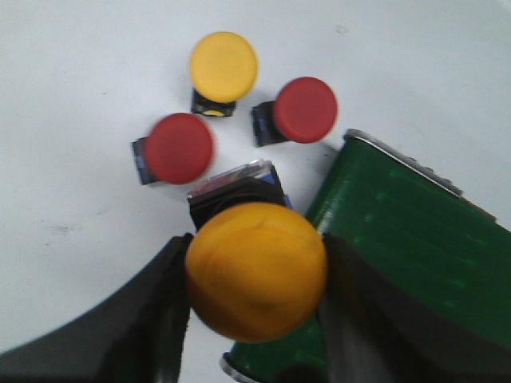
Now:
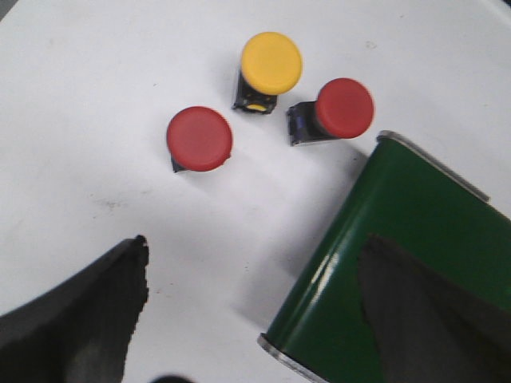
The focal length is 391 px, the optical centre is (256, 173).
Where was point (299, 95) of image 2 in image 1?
[263, 92]
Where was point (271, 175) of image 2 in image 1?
hidden
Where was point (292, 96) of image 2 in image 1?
[256, 93]
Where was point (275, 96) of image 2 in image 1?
[231, 102]
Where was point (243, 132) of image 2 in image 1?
hidden
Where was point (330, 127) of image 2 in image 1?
[289, 132]
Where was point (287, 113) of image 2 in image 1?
[251, 113]
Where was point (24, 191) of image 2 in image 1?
out of view
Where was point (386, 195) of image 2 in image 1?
[355, 200]
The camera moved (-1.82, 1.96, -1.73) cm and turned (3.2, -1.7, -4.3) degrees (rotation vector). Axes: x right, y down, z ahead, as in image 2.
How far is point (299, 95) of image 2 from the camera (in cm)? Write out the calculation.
Same point in image 1: (263, 92)
Lens distortion: small
Without the rotation = (263, 92) rotated by (-3.2, 1.7, 4.3) degrees = (280, 116)
Shift in y = 116 - 95 = 21 px
Pixels from centre = 116 - 173 = -57 px
Depth = (focal length × move down - pixels from centre × move ahead) / shift = (391 × 1.96 - (-57) × (-1.73)) / 21 = (766.36 - 98.61) / 21 = 667.75 / 21 = 31.8 cm
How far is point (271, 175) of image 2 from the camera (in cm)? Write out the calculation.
Same point in image 1: hidden, so can't triangulate
Depth ≈ 30.8 cm
